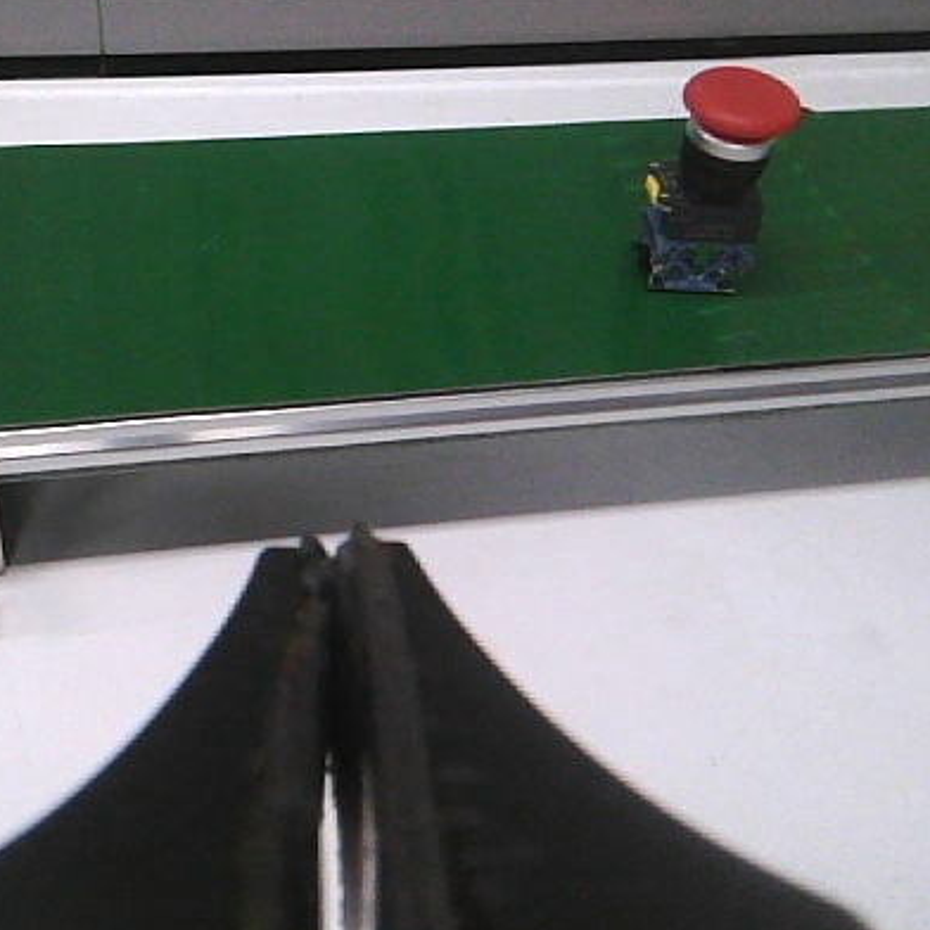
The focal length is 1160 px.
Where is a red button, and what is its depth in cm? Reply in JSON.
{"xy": [743, 107], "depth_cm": 39.4}
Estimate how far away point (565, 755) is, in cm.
7.8
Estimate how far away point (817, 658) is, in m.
0.401
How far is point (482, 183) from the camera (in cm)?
46.5
